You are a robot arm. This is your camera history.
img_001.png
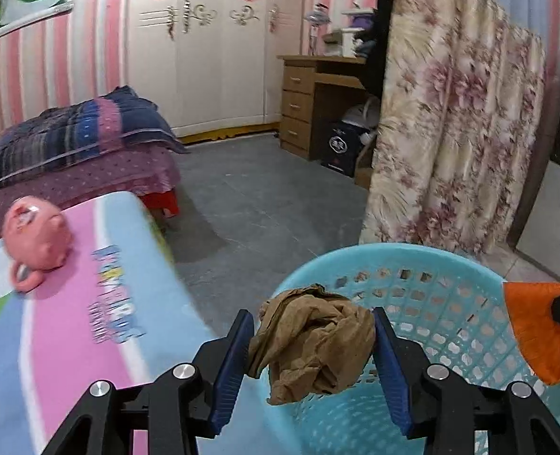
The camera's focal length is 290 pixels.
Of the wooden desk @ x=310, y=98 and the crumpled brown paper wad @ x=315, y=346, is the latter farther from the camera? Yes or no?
No
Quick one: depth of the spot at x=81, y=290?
Around 0.232 m
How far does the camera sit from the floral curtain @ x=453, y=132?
Around 0.618 m
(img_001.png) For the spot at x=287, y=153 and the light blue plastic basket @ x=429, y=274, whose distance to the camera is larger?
The spot at x=287, y=153
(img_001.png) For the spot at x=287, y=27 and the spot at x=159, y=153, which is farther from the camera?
The spot at x=287, y=27
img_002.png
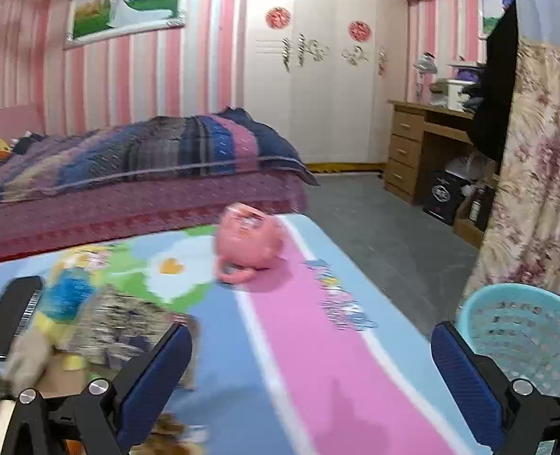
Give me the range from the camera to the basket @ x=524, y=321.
Around 0.303 m
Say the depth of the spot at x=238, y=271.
Around 0.370 m
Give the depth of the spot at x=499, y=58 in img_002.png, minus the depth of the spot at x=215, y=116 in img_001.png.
-1.531 m
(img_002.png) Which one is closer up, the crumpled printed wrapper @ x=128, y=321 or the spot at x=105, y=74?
The crumpled printed wrapper @ x=128, y=321
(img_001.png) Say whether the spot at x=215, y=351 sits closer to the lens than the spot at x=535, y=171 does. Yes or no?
Yes
